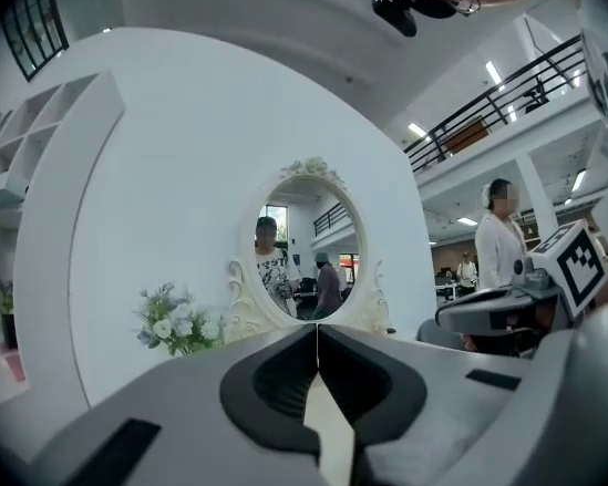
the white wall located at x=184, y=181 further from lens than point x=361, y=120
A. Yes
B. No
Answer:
B
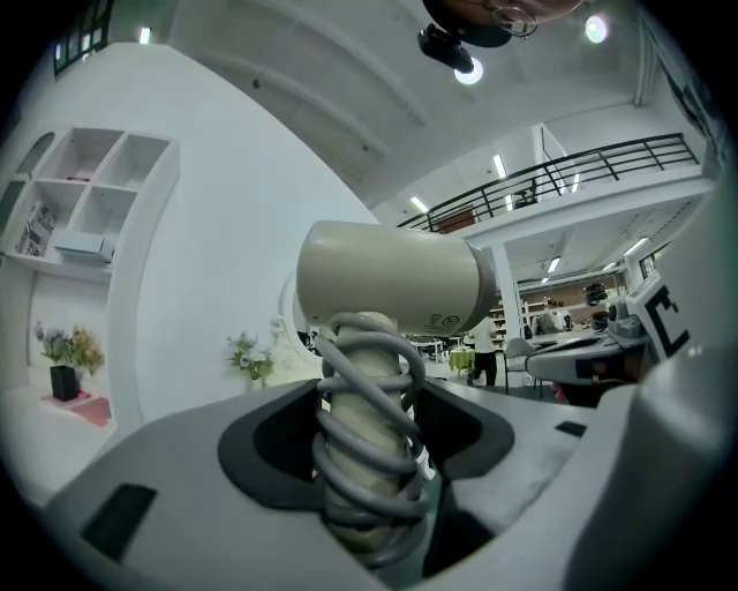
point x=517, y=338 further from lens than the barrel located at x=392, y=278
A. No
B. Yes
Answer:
B
